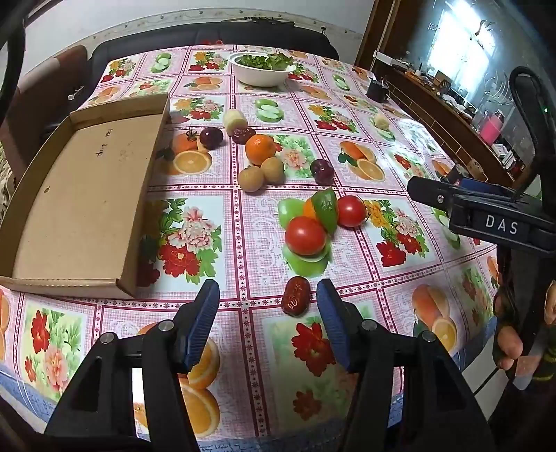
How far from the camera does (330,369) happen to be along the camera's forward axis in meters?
0.127

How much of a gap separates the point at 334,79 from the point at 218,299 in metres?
0.639

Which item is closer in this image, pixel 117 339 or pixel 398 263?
pixel 117 339

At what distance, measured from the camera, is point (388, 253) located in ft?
0.660

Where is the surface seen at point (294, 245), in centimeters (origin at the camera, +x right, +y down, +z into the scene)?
(2.2, 1.4, 17.4)

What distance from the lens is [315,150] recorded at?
28.2 cm

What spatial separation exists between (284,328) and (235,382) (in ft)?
0.180

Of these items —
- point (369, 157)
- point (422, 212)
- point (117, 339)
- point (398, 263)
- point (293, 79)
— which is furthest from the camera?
point (293, 79)

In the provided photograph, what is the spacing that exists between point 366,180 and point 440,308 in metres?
0.191

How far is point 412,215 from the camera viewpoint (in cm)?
24.3

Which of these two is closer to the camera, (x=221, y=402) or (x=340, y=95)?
(x=221, y=402)

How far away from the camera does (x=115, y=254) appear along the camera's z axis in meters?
0.152

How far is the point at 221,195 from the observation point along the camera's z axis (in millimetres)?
212

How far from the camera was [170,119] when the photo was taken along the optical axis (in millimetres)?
280

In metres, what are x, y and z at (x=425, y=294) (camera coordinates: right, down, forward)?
(0.169, 0.071, 0.176)

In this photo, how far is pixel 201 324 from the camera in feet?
0.277

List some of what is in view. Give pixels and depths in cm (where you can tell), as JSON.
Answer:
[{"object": "red date", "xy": [295, 300], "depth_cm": 14.7}, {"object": "empty cardboard tray", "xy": [80, 194]}, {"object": "green pepper", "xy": [325, 208], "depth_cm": 17.6}]

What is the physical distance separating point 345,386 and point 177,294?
0.146 meters
